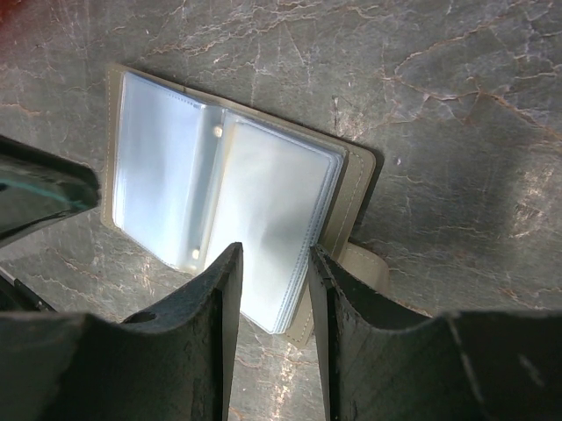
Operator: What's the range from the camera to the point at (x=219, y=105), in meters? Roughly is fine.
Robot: 0.17 m.
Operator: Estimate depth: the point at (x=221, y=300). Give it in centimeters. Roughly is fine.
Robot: 9 cm.
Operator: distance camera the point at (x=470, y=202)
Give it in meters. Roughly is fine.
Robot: 0.13 m.
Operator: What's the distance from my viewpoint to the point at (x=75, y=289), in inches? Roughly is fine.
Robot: 11 in.
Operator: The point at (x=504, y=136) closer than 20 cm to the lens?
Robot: Yes.
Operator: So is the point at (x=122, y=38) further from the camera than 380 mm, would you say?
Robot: No.
